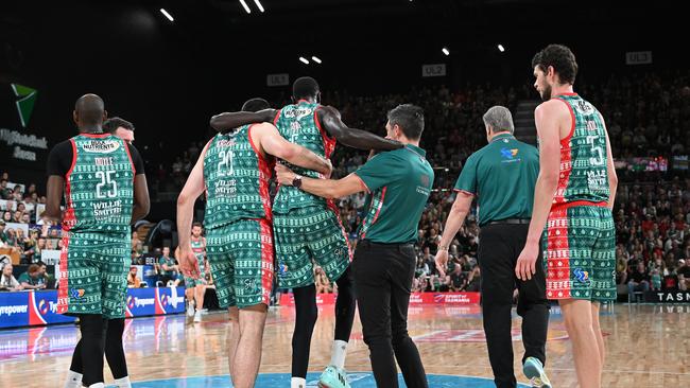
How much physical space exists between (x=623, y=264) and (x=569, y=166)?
19.0 meters

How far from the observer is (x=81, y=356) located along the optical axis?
5047 mm

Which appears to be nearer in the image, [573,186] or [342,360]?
[573,186]

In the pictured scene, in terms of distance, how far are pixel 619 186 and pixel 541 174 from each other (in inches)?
842

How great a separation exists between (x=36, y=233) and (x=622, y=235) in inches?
647

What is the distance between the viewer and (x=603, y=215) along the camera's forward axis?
4.21 m

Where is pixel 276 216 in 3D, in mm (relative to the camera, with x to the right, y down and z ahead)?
(-441, 147, 4973)

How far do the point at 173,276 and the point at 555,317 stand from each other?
9.34 m

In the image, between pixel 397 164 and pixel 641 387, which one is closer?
pixel 397 164

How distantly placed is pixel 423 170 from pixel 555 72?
950 mm

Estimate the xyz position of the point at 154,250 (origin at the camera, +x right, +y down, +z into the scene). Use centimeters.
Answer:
(-605, 180, 2450)

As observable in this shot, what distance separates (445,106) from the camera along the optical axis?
3206cm

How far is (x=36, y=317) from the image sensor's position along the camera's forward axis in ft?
46.5

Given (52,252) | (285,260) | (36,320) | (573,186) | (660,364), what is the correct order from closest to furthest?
(573,186) < (285,260) < (660,364) < (36,320) < (52,252)

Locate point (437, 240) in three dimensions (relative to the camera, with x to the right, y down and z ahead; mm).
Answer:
(2800, 1392, 23266)

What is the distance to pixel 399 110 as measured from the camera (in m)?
4.90

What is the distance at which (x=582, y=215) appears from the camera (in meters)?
4.15

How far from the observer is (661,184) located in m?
23.5

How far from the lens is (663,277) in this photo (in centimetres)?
2166

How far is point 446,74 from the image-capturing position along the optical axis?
3506 cm

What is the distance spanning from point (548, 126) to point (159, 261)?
56.2ft

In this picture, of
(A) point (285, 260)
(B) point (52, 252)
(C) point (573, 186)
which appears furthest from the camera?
(B) point (52, 252)

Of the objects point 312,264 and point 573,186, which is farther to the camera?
point 312,264
